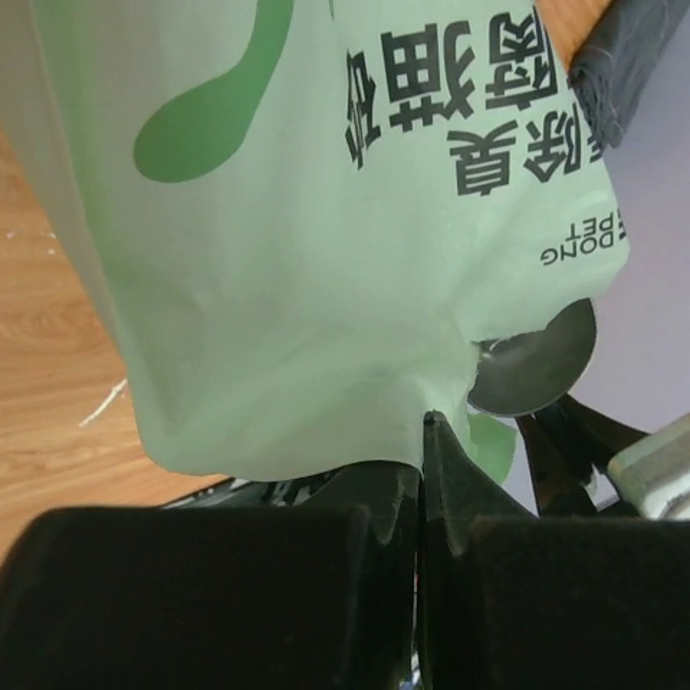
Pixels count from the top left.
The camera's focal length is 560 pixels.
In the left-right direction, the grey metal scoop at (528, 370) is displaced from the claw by 2.2 inches right.
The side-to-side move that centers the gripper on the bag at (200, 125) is 1.7 inches left.
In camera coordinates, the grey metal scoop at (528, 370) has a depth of 12.3 inches.
